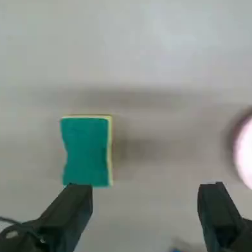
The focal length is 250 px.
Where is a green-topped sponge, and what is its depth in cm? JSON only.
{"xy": [87, 150], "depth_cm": 35.4}
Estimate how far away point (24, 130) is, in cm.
37.3
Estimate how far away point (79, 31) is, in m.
0.35
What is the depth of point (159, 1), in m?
0.35
